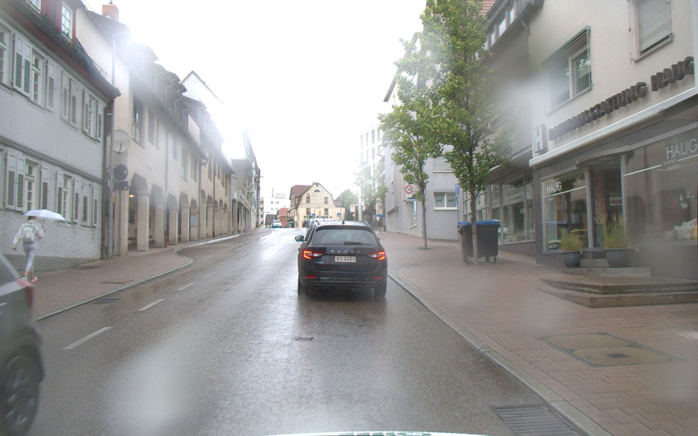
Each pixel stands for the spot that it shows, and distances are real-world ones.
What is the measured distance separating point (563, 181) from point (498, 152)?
7.86 feet

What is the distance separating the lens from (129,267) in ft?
63.6

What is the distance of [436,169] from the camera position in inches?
1741

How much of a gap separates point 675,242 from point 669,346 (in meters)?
5.94

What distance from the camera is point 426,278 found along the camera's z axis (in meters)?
14.7

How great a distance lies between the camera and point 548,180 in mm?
17562

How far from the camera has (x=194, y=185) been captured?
40.3m

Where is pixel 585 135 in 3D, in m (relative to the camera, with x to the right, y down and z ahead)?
(5.96, -1.94, 15.18)

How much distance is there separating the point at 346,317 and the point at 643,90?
7936 millimetres

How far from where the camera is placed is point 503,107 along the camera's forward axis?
69.7ft

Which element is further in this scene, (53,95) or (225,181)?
(225,181)

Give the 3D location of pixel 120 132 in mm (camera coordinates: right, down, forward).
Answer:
(-9682, -3242, 24220)

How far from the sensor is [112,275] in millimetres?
16644

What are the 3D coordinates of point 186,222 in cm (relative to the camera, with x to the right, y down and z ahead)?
(-1103, 48, 3850)

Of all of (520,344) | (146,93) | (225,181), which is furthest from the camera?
(225,181)

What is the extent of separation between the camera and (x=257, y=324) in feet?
28.1

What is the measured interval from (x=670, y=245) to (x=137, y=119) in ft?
73.5

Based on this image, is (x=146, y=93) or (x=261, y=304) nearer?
(x=261, y=304)

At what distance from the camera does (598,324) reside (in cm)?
813

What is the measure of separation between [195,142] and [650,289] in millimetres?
31126

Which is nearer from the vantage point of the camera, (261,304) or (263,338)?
(263,338)

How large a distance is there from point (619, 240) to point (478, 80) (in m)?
8.13

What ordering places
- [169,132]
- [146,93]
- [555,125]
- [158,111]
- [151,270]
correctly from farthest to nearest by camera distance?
1. [169,132]
2. [158,111]
3. [146,93]
4. [151,270]
5. [555,125]
